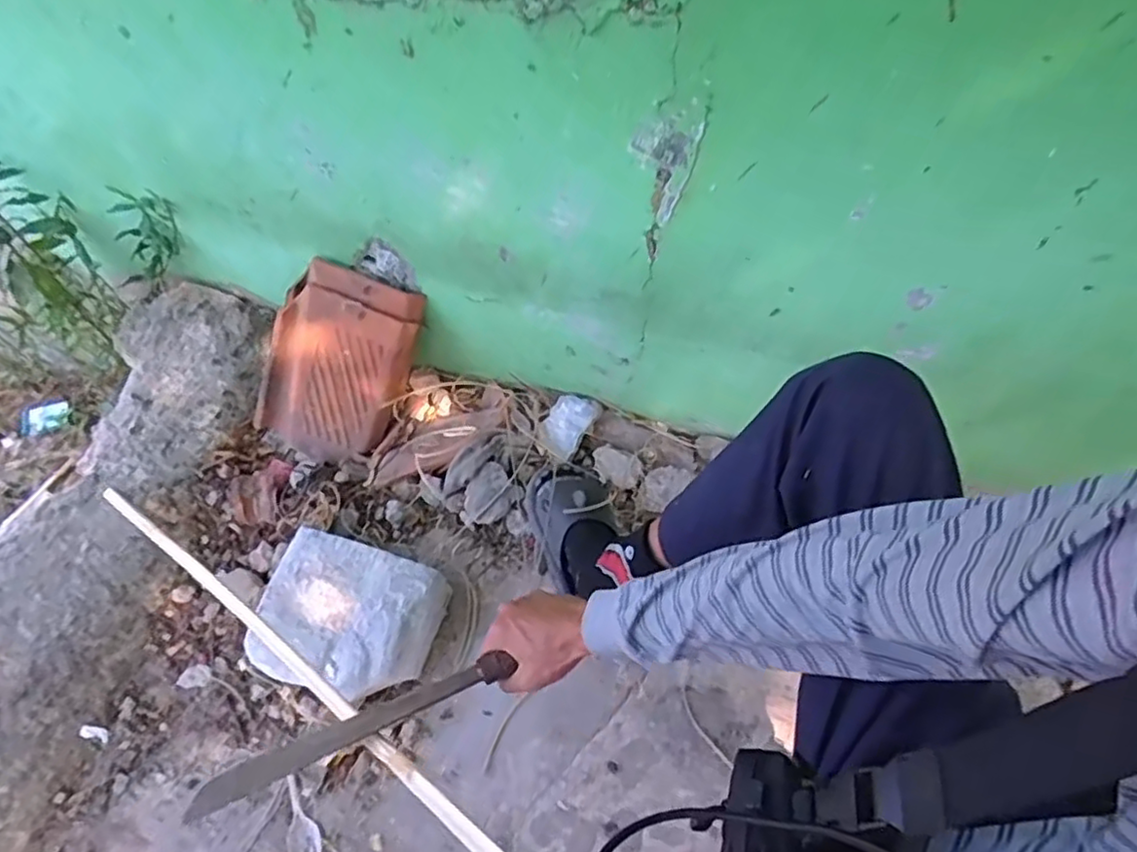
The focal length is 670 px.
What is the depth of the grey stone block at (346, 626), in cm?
93.9
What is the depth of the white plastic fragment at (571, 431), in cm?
109.6
